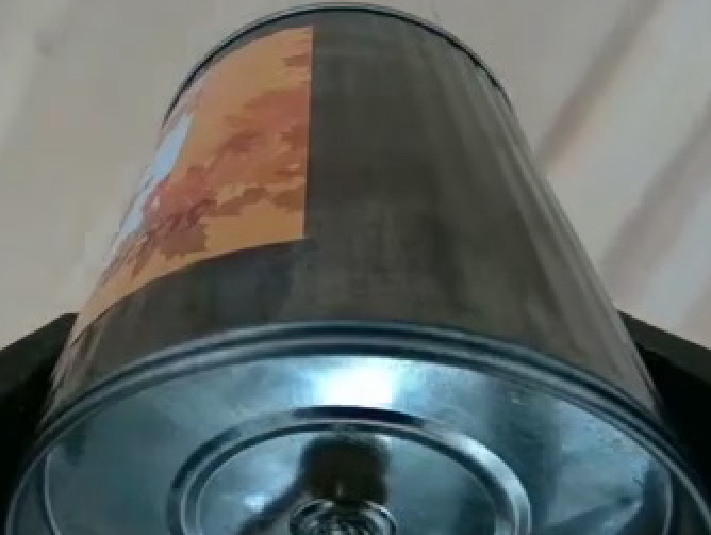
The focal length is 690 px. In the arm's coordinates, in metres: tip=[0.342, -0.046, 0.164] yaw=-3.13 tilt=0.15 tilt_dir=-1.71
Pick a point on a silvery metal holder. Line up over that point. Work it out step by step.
Silvery metal holder: at (343, 335)
Going straight down, the gripper lands at: (324, 334)
Gap right in the image ~ -0.004 m
Gap up in the image ~ 0.019 m
Image right, in the arm's axes = (cos(yaw), sin(yaw)) = (cos(-3.13), sin(-3.13)) = (-1.000, -0.012)
Image up, in the arm's axes = (-sin(yaw), cos(yaw)) = (0.012, -1.000)
Move = gap right * image right + gap up * image up = -0.004 * (-1.000, -0.012) + 0.019 * (0.012, -1.000) = (0.004, -0.019) m
New position = tip + move = (0.342, -0.046) + (0.004, -0.019) = (0.346, -0.065) m
Length of the move = sqrt(0.004**2 + (-0.019)**2) = 0.019 m
Lined up to begin with (within 0.02 m)? 0.019 < 0.02, so yes
